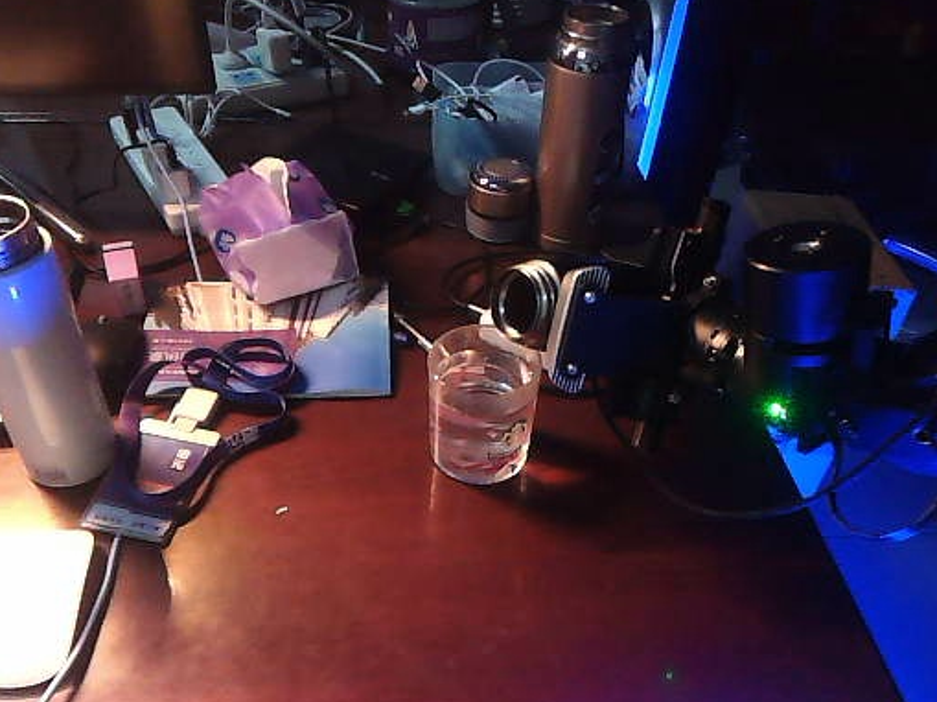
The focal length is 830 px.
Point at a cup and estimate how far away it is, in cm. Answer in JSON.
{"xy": [485, 376], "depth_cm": 59.1}
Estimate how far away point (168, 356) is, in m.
0.689
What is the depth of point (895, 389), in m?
0.457
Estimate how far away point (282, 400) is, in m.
0.655
